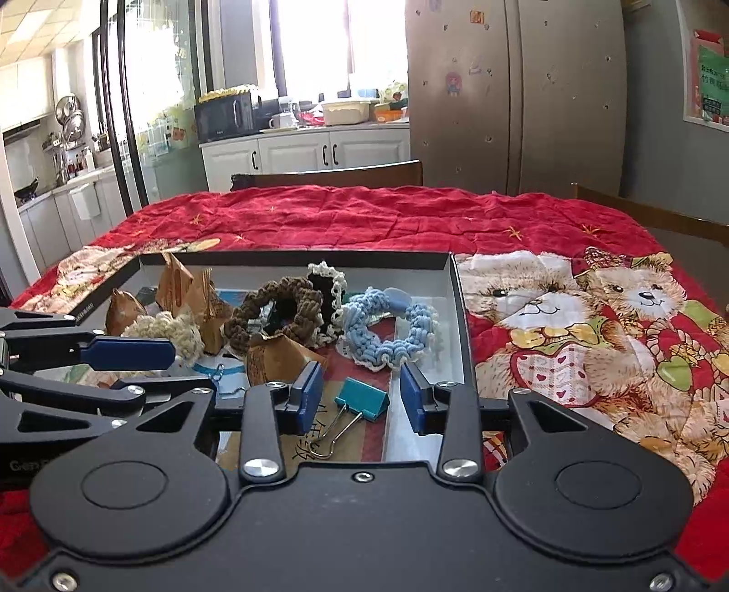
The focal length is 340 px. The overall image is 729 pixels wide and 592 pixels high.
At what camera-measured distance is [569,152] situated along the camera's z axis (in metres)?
1.069

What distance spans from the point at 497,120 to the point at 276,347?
1.272 m

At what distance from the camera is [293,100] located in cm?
188.8

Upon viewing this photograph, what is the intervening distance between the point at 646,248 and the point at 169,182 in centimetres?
230.6

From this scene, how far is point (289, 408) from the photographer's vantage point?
8.9 centimetres

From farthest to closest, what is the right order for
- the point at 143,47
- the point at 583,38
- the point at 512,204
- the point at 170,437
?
the point at 143,47, the point at 583,38, the point at 512,204, the point at 170,437

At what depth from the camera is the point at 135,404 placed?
0.342ft

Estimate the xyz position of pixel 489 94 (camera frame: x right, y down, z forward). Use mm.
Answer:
(475, -718, 1065)

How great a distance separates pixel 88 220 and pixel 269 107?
1.969 m

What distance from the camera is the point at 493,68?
1.006 m

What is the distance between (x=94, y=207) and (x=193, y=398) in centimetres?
306.0

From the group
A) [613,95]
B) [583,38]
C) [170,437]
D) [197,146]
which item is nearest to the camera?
[170,437]

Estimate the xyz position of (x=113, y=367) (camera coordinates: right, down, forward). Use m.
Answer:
(-0.128, 0.042, 0.137)

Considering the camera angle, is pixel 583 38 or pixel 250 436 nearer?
pixel 250 436

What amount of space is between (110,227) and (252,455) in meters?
2.980

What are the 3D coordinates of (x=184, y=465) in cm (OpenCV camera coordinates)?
(-3.3, 3.3, 5.0)

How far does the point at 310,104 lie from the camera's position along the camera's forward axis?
1.925 meters

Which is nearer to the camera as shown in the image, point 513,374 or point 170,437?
point 170,437

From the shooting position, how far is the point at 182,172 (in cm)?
193.3

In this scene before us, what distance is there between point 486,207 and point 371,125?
1.340 meters

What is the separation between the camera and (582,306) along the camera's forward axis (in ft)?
0.803

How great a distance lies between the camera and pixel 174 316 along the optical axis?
24.5 centimetres

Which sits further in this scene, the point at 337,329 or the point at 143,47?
the point at 143,47
